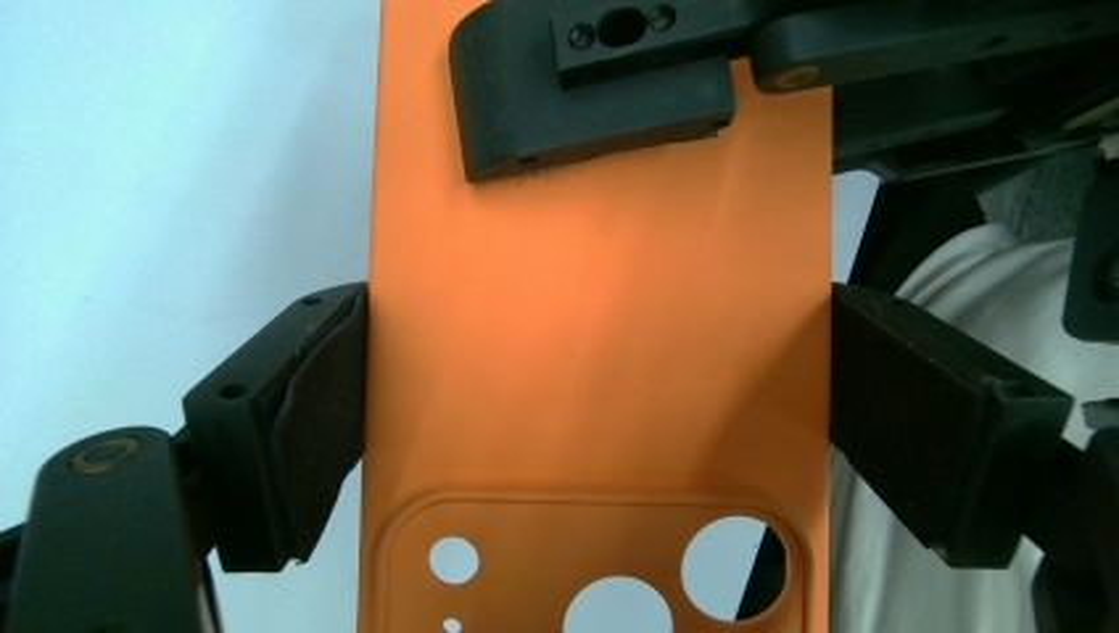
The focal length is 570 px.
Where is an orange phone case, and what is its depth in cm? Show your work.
Location: (600, 346)
Edge pixels: (373, 315), (827, 319)
Apparent span = √((827 - 373)² + (319 - 315)²) = 454 px
Actual span ≈ 7.4 cm
Distance = focal length × actual span / apparent span = 570 × 7.4 / 454 = 9.3 cm
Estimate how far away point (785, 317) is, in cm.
9.0
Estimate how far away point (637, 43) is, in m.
0.074
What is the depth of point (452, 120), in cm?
9.0
